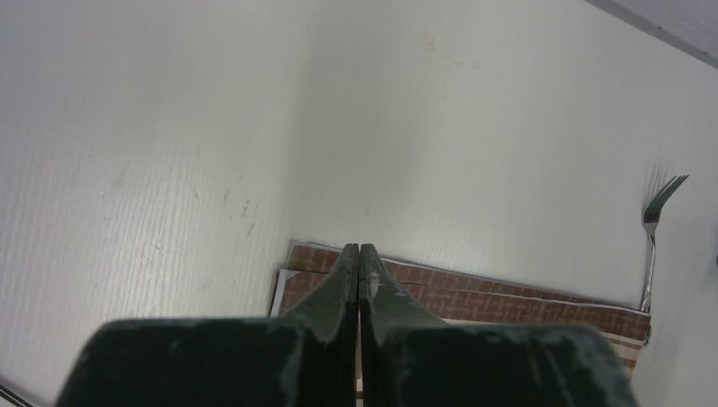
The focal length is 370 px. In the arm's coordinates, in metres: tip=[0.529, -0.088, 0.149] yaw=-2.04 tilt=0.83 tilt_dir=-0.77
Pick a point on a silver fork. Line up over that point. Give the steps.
Silver fork: pixel (651, 214)
Going straight down, the gripper lands at: (307, 212)
Gap right in the image ≈ 0.367 m
Gap up in the image ≈ -0.020 m
Image right, in the arm's axes = (cos(yaw), sin(yaw)) = (cos(-2.04), sin(-2.04)) = (-0.452, -0.892)
Image up, in the arm's axes = (-sin(yaw), cos(yaw)) = (0.892, -0.452)
Move = gap right × image right + gap up × image up = 0.367 × (-0.452, -0.892) + (-0.020) × (0.892, -0.452) = (-0.184, -0.318) m
New position = tip + move = (0.529, -0.088) + (-0.184, -0.318) = (0.345, -0.406) m
Length of the move = √((-0.184)² + (-0.318)²) = 0.367 m
Lined up before the move (within 0.02 m)? 0.367 ≥ 0.02, so no
